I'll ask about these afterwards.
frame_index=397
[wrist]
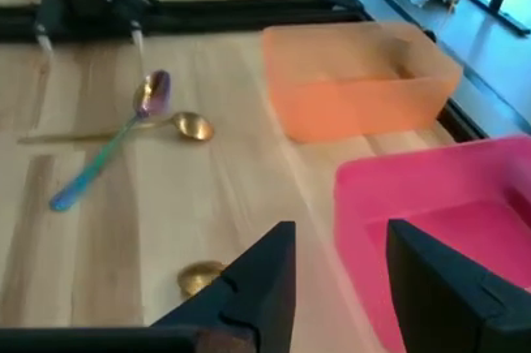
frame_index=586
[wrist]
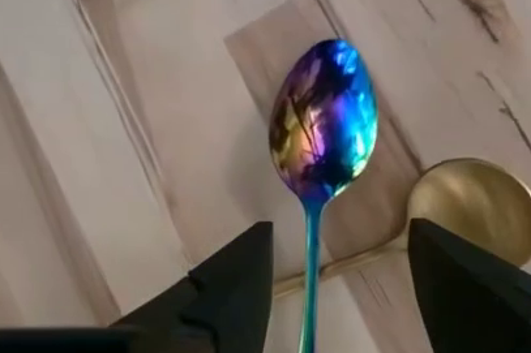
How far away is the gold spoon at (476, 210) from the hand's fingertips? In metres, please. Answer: 0.055
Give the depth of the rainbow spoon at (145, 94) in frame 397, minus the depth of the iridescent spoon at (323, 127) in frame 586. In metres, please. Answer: 0.295
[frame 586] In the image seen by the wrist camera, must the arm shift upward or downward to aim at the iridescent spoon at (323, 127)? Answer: up
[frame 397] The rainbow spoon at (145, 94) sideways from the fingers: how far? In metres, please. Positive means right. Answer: -0.168
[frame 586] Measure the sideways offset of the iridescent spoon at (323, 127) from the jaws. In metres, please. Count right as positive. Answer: -0.004
